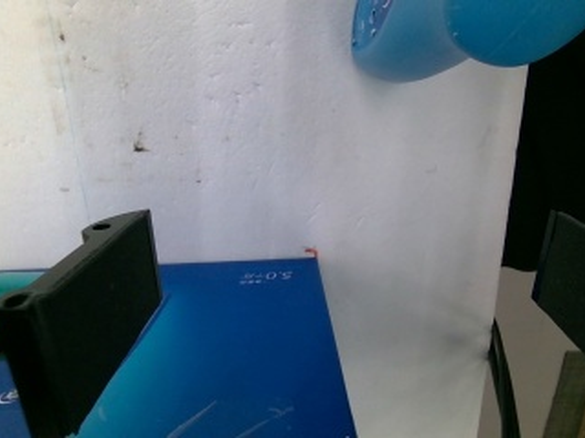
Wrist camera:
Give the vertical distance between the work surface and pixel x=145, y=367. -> 116 mm
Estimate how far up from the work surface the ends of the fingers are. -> 162 mm
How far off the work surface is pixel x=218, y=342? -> 100 mm
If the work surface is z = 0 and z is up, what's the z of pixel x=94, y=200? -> 0 mm
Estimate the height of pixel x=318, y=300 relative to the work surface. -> 63 mm
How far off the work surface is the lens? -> 268 mm
